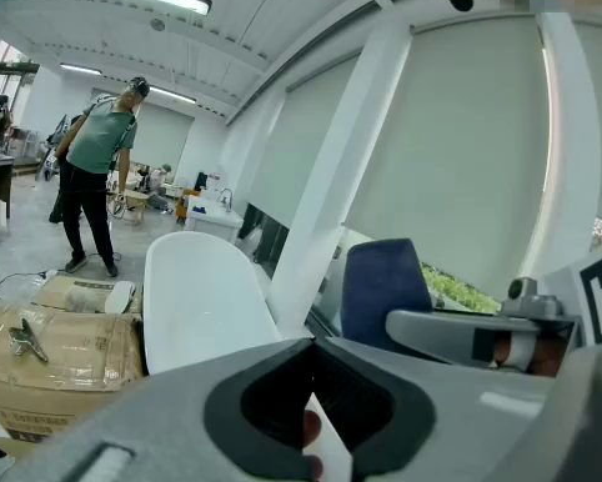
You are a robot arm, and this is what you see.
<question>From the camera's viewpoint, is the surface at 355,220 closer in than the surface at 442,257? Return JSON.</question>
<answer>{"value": false}</answer>
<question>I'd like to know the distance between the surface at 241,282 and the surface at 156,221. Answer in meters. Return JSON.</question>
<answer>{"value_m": 2.939}</answer>
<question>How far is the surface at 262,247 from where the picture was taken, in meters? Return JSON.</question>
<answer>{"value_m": 1.909}</answer>
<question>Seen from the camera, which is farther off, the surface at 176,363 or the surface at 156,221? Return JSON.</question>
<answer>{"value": "surface at 156,221"}</answer>
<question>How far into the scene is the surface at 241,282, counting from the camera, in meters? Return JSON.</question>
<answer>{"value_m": 1.339}</answer>
